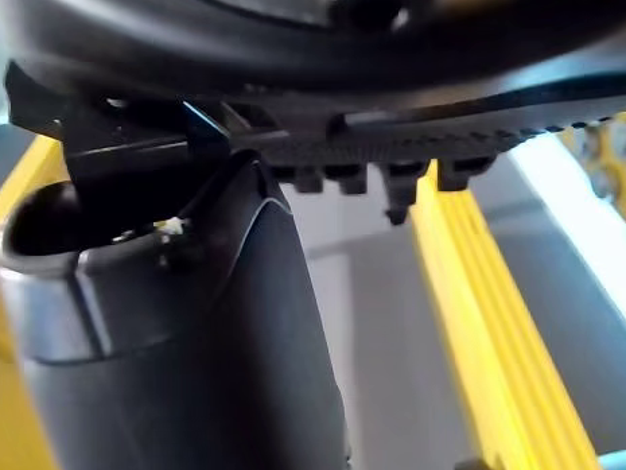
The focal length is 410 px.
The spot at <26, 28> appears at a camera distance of 6.1 centimetres.
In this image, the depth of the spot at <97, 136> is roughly 7.4 centimetres.
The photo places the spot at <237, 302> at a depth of 7.0 centimetres.
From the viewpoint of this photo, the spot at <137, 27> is 5.8 centimetres away.
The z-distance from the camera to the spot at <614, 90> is 6.7 centimetres.
